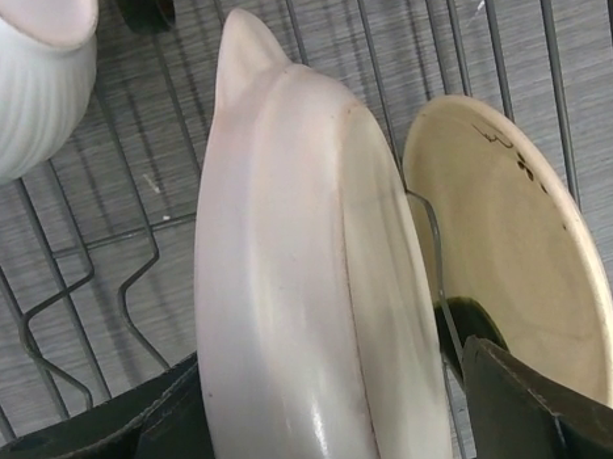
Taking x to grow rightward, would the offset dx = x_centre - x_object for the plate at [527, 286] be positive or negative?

negative

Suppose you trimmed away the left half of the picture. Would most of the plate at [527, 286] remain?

yes

